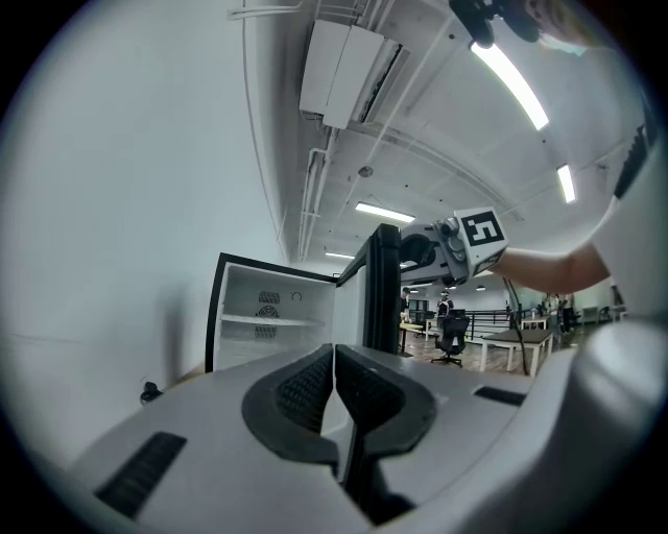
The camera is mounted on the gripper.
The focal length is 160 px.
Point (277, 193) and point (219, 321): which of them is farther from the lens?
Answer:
Point (277, 193)
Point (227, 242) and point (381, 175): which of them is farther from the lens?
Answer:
Point (381, 175)
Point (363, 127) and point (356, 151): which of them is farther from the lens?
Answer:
Point (356, 151)
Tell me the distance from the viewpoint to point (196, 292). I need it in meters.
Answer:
0.60 m
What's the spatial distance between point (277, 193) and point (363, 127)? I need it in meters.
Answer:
1.60 m
